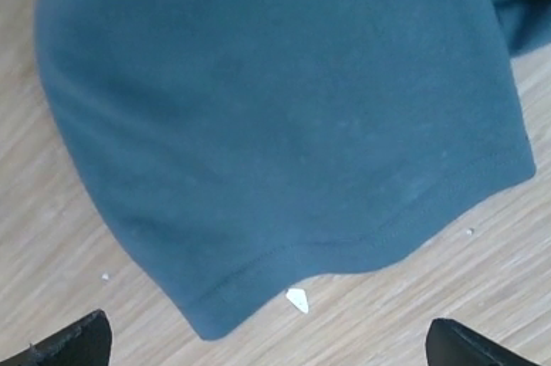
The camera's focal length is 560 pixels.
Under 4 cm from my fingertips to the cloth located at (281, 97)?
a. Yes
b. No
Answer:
b. No
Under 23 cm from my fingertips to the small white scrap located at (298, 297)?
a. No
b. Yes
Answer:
b. Yes
